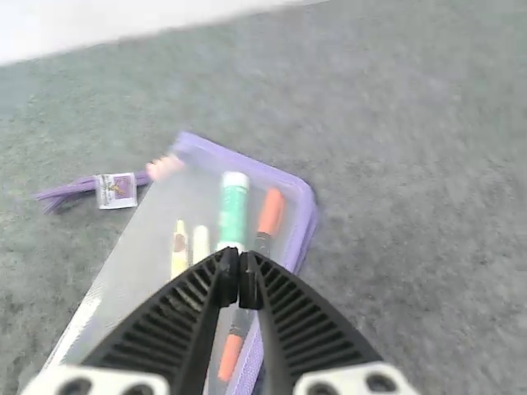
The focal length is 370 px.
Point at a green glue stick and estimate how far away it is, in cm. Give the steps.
Pixel: (235, 183)
Edge pixels: (221, 210), (246, 212)
Apparent span = sqrt((246 - 221)**2 + (212 - 210)**2) = 25 px
True span ~ 2.0 cm
Distance from the camera = focal length * true span / apparent span = 370 * 2.0 / 25 = 29.6 cm
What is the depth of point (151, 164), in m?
0.338
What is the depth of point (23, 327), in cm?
26.8
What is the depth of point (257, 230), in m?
0.282
